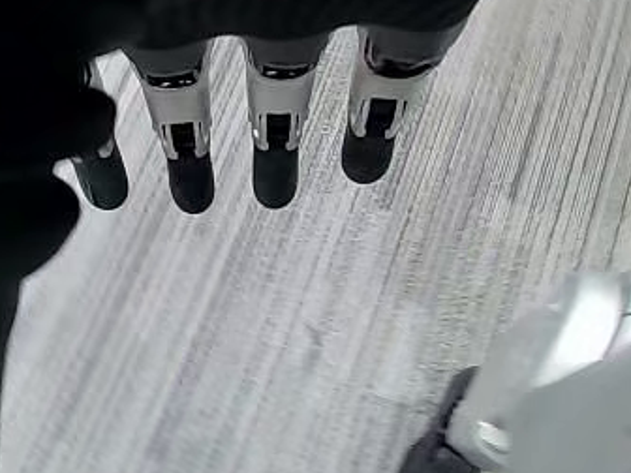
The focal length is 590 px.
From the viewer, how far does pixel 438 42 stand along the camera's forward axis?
133mm

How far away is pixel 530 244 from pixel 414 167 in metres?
0.14

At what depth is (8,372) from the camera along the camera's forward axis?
58.2 cm

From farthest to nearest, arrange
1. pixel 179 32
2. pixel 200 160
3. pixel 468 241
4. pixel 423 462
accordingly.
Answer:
pixel 468 241, pixel 423 462, pixel 200 160, pixel 179 32

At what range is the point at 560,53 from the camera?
0.71 meters

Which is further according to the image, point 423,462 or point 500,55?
point 500,55

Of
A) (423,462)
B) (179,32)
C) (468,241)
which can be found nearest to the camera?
(179,32)

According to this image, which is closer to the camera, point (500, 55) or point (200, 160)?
point (200, 160)

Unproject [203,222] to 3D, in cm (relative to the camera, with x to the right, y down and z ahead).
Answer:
(-12.2, -1.5, 63.5)

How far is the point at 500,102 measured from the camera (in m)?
0.69

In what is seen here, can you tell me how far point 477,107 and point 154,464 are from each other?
50.5 centimetres

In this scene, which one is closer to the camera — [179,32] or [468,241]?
[179,32]

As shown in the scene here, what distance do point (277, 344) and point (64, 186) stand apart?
0.55 metres

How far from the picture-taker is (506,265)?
0.63 m

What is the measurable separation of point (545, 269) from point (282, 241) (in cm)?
26.4

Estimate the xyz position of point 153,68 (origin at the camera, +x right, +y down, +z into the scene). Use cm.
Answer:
(-3.8, -3.9, 13.6)

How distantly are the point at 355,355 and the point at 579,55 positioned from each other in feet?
1.35

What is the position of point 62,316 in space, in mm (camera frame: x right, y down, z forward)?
(-270, 85, 602)

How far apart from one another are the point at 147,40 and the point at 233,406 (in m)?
0.53

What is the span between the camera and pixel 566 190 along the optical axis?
662 mm

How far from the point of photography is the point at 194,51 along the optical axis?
12.7cm

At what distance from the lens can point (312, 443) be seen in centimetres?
57.0

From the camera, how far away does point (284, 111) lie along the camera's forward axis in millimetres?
175
